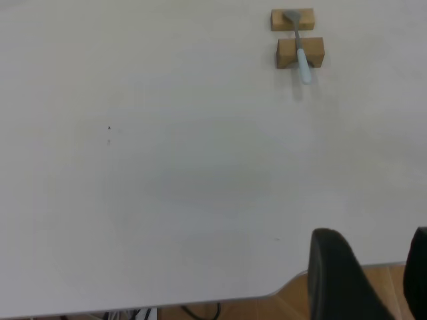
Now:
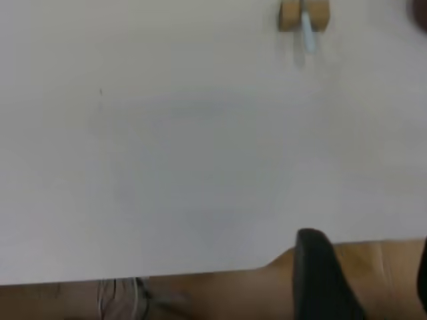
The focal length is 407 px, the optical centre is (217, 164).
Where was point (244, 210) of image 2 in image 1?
[250, 235]
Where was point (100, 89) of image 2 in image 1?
[107, 125]
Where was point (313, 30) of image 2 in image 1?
[309, 65]
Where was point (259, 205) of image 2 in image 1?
[266, 229]
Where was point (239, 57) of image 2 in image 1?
[240, 92]
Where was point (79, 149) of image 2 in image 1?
[85, 181]
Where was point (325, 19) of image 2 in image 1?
[321, 55]
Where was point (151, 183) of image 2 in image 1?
[156, 211]
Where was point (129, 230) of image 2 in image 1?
[134, 259]
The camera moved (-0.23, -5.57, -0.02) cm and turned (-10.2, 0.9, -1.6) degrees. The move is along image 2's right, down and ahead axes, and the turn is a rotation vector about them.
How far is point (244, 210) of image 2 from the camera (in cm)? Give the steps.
In image 1: (250, 235)
Lens distortion: small
With the camera's turn undone = (250, 235) rotated by (10.2, -0.9, 1.6) degrees = (242, 163)
Shift in y = 163 - 210 = -47 px
Pixels from centre = 163 - 164 = -1 px
Depth = (focal length * move down - pixels from centre * move ahead) / shift = (407 * (-5.57) - (-1) * (-0.02)) / (-47) = (-2266.99 - 0.02) / (-47) = -2267.01 / (-47) = 48.2 cm
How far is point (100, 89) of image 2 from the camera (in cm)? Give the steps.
In image 1: (107, 125)
Lens distortion: small
With the camera's turn undone = (107, 125) rotated by (10.2, -0.9, 1.6) degrees = (98, 46)
Shift in y = 46 - 89 = -43 px
Pixels from centre = 46 - 164 = -118 px
Depth = (focal length * move down - pixels from centre * move ahead) / shift = (407 * (-5.57) - (-118) * (-0.02)) / (-43) = (-2266.99 - 2.36) / (-43) = -2269.35 / (-43) = 52.8 cm
